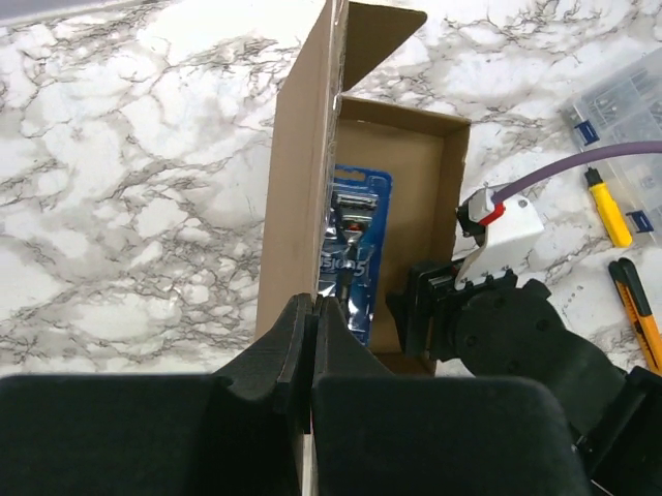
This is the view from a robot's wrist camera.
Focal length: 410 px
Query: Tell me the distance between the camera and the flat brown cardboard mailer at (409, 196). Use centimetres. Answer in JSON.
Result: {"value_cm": 44}
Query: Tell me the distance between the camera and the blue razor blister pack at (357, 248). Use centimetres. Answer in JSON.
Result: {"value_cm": 42}
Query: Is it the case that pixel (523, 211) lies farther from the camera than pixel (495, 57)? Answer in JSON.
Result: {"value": false}
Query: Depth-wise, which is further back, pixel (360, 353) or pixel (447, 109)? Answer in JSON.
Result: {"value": "pixel (447, 109)"}
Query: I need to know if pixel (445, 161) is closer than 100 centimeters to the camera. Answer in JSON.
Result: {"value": true}
